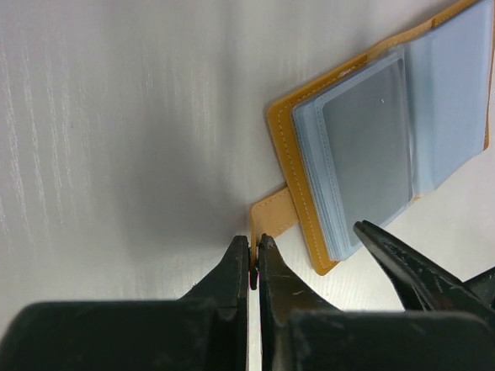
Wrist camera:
Is my end effector aligned on the card holder near (x=373, y=135) inside 2.6 cm? Reply YES or NO.
NO
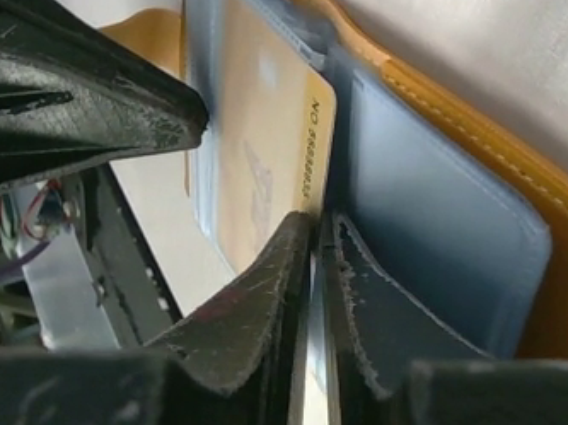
Is my end effector aligned on the card near (x=275, y=115) inside 2.6 cm? Reply YES or NO.
YES
